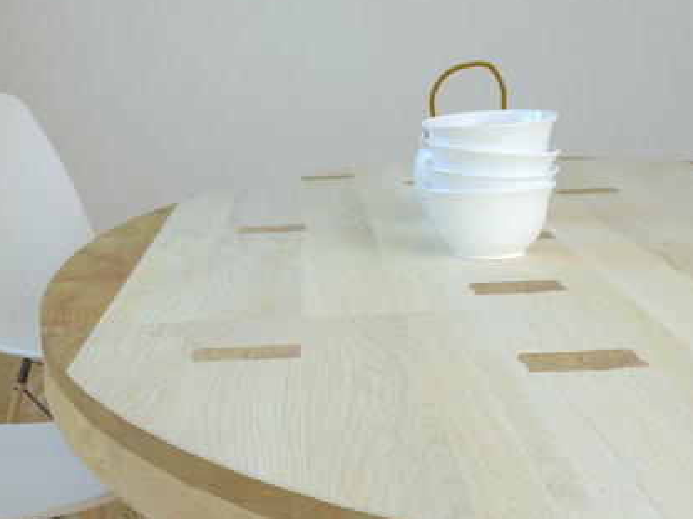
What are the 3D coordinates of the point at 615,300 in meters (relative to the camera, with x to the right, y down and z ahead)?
(0.25, 0.04, 1.41)

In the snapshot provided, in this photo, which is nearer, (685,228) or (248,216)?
(685,228)

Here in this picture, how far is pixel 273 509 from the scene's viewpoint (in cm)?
90

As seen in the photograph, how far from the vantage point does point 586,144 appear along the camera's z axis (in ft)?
16.9

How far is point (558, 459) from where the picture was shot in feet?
3.01

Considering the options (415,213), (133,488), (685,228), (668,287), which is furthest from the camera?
(415,213)

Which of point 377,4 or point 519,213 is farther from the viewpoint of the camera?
point 377,4

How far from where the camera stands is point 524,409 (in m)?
1.03

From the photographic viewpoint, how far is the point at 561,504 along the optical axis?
83cm

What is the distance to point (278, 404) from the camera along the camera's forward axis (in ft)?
3.52

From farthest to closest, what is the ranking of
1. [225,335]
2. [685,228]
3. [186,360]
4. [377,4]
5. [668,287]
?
[377,4] → [685,228] → [668,287] → [225,335] → [186,360]

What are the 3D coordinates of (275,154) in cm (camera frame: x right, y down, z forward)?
(-25, -36, 512)

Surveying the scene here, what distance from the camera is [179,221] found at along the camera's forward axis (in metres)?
2.11

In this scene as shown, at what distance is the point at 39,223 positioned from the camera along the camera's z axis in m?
2.80

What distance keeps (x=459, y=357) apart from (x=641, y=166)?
1458mm

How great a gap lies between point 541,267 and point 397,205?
606 millimetres

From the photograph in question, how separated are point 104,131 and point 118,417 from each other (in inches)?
162

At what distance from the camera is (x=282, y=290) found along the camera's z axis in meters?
1.53

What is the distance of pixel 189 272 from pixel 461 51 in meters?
3.54

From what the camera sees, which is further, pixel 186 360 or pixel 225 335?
pixel 225 335

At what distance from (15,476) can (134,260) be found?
13.1 inches

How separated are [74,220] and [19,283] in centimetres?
20

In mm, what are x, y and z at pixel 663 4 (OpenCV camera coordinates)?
(1077, -870, 5081)
